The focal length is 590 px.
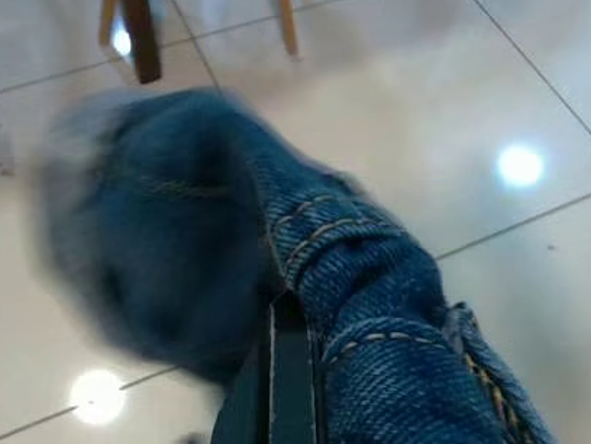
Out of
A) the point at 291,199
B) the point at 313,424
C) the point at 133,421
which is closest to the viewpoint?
the point at 313,424

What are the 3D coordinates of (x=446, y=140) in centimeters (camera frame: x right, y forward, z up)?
(26.3, 103.9, 14.2)

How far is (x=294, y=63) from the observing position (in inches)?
43.44

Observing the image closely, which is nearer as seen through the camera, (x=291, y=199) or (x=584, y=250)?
(x=291, y=199)

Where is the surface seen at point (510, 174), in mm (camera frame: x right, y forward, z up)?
(366, 1019, 80)

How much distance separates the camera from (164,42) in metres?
1.12

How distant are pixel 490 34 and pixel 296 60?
0.39m

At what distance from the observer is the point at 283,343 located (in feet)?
0.26

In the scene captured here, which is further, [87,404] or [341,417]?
[87,404]

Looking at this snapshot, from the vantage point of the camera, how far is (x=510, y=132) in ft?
3.47

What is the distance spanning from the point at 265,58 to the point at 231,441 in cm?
108.1

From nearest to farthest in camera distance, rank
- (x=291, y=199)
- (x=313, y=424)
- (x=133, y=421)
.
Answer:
(x=313, y=424) → (x=291, y=199) → (x=133, y=421)

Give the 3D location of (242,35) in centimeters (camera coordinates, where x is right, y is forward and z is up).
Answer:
(-10.0, 113.0, 35.3)

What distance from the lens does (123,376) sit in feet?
2.68

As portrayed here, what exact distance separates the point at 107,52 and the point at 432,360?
1120 millimetres

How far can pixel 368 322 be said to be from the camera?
8.7cm

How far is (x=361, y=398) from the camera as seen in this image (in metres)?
0.08

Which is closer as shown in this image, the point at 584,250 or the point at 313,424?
the point at 313,424

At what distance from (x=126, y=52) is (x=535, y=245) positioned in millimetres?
789

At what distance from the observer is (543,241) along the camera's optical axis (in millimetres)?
958

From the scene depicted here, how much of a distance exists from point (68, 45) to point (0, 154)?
25.6 centimetres

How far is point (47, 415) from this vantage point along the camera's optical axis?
78.9 centimetres

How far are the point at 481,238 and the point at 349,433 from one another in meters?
0.93
